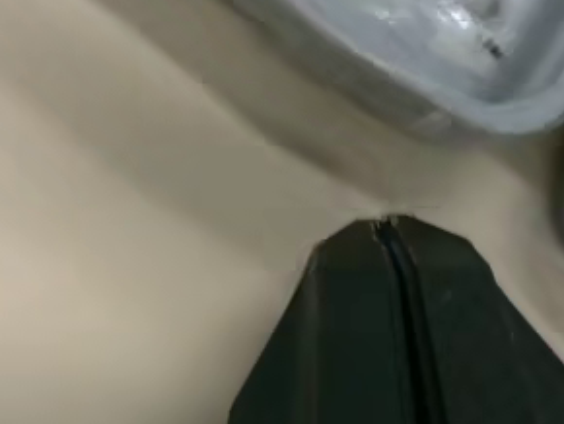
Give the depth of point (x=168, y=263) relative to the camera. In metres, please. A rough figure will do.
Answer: 0.11
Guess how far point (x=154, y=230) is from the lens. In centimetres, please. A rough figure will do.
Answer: 11
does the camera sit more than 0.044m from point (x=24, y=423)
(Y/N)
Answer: Y.
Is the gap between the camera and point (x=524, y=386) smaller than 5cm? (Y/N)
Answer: N.
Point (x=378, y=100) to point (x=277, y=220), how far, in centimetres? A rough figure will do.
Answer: 2
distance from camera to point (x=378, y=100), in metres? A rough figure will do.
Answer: 0.11
